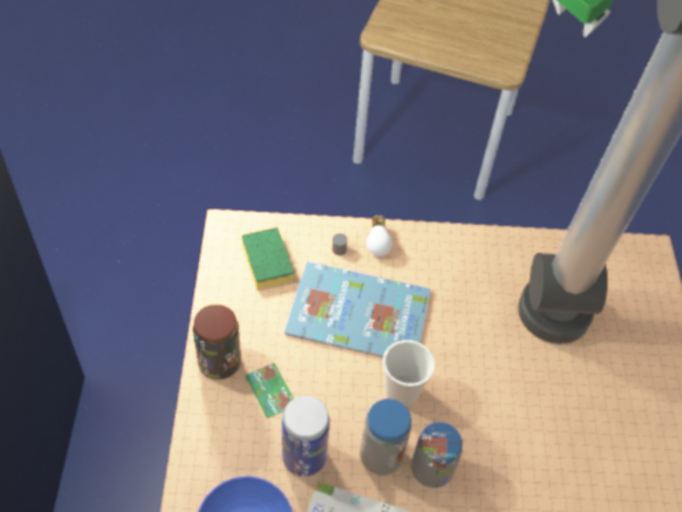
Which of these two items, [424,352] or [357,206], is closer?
[424,352]

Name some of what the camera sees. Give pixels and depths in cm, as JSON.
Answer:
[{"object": "cup", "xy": [406, 368], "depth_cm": 140.4}, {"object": "jar", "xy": [217, 341], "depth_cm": 130.8}, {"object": "card", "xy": [269, 390], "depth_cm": 139.6}]

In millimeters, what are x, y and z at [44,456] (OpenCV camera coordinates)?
(-632, 427, 1872)

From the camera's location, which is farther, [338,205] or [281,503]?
[338,205]

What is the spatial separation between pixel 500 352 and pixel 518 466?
20.0cm

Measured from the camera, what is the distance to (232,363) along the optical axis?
137.4cm

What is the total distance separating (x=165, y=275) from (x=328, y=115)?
76.6 cm

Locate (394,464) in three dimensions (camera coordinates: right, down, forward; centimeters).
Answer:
(7.9, 30.8, 129.4)

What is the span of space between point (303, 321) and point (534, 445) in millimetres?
420

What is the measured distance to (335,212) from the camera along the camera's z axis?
8.273ft

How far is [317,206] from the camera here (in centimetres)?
253.0

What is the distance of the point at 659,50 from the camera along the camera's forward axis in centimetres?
99.1

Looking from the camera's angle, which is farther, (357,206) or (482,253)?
(357,206)

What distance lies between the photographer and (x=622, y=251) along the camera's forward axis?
1602mm

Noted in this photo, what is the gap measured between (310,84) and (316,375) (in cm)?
160.4

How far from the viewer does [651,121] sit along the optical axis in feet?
3.443

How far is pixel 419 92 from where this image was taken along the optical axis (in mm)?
2838

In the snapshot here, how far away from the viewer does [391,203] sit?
255.1 centimetres
